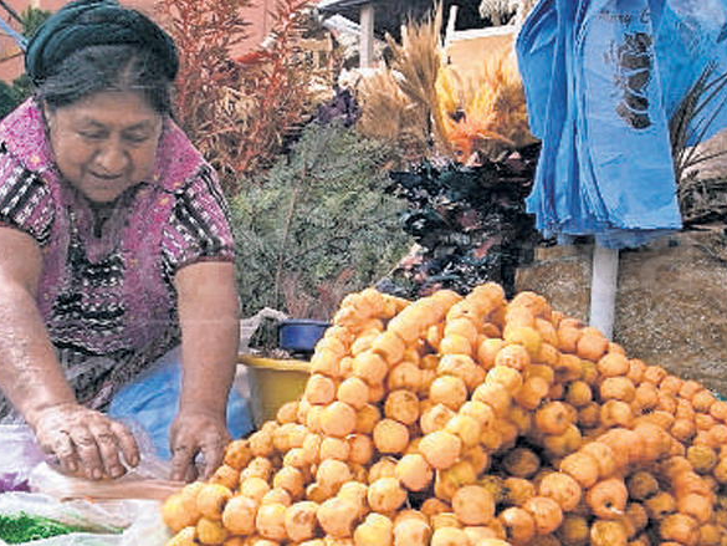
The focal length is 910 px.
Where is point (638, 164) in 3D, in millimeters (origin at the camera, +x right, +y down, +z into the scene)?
(623, -245, 2074)

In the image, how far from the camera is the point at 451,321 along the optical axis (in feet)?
4.42

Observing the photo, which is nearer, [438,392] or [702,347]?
[438,392]

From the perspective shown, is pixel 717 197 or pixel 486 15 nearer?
pixel 717 197

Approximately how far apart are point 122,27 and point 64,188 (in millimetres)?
355

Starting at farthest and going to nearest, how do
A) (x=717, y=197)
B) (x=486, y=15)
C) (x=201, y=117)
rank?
(x=486, y=15) > (x=717, y=197) > (x=201, y=117)

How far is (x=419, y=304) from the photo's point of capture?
1394mm

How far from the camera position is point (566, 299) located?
8.45 ft

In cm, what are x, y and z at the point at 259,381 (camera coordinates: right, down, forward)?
(-24, 25, 208)

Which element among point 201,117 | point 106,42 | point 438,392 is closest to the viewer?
point 438,392

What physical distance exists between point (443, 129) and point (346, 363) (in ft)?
5.79

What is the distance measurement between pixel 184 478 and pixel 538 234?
1.39 m

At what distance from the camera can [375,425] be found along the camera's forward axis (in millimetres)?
1300

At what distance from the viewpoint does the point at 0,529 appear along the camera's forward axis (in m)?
1.44

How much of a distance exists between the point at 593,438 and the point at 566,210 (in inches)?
36.3

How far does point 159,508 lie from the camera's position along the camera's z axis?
150cm

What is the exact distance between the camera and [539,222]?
2.25m

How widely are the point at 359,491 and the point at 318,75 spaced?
5.51 feet

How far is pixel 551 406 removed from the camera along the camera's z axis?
1.29m

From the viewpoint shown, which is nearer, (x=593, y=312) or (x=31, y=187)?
(x=31, y=187)

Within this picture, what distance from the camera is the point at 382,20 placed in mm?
3279

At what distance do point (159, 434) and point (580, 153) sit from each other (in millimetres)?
1140

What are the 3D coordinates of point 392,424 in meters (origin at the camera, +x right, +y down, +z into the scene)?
(0.04, 0.21, 1.28)
